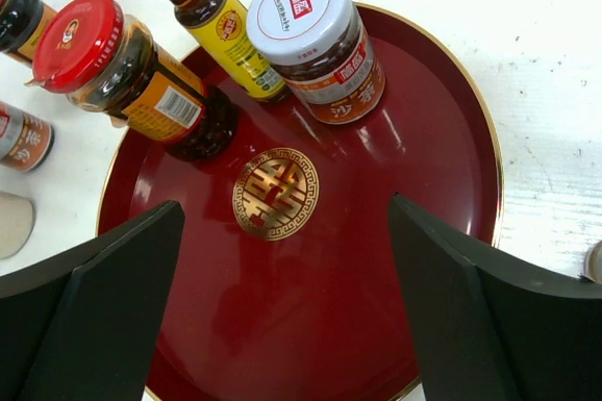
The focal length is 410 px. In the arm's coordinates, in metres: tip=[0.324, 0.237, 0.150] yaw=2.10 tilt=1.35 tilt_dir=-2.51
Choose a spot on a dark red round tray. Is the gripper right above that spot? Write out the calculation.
Dark red round tray: at (292, 318)
Where the gripper would land: (377, 267)
Error right in the image: about -0.059 m
Error up in the image: about -0.027 m
Image right, in the arm's axes = (cos(yaw), sin(yaw)) = (cos(2.10), sin(2.10)) = (-0.505, 0.863)
Image up, in the arm's axes = (-sin(yaw), cos(yaw)) = (-0.863, -0.505)
Move = error right * image right + error up * image up = -0.059 * (-0.505, 0.863) + (-0.027) * (-0.863, -0.505) = (0.053, -0.037) m
Target = tip + move = (0.324, 0.237) + (0.053, -0.037) = (0.377, 0.200) m
Length of the move = sqrt(0.053^2 + (-0.037)^2) = 0.065 m
Lined up (within 0.02 m)? 0.065 >= 0.02, so no
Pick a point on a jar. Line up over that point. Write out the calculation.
Jar: at (303, 20)
Where the gripper would land: (377, 267)
Error right in the image: about -0.001 m
Error up in the image: about 0.113 m
Image right, in the arm's axes = (cos(yaw), sin(yaw)) = (cos(2.10), sin(2.10)) = (-0.505, 0.863)
Image up, in the arm's axes = (-sin(yaw), cos(yaw)) = (-0.863, -0.505)
Move = error right * image right + error up * image up = -0.001 * (-0.505, 0.863) + 0.113 * (-0.863, -0.505) = (-0.097, -0.058) m
Target = tip + move = (0.324, 0.237) + (-0.097, -0.058) = (0.227, 0.179) m
Length of the move = sqrt((-0.097)^2 + (-0.058)^2) = 0.113 m
Lined up to begin with (within 0.02 m)? 0.113 >= 0.02, so no
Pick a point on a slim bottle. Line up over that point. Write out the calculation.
Slim bottle: at (210, 13)
Where the gripper would land: (377, 267)
Error right in the image: about -0.057 m
Error up in the image: about 0.134 m
Image right, in the arm's axes = (cos(yaw), sin(yaw)) = (cos(2.10), sin(2.10)) = (-0.505, 0.863)
Image up, in the arm's axes = (-sin(yaw), cos(yaw)) = (-0.863, -0.505)
Move = error right * image right + error up * image up = -0.057 * (-0.505, 0.863) + 0.134 * (-0.863, -0.505) = (-0.087, -0.117) m
Target = tip + move = (0.324, 0.237) + (-0.087, -0.117) = (0.237, 0.120) m
Length of the move = sqrt((-0.087)^2 + (-0.117)^2) = 0.146 m
Lined up to begin with (within 0.02 m)? 0.146 >= 0.02, so no
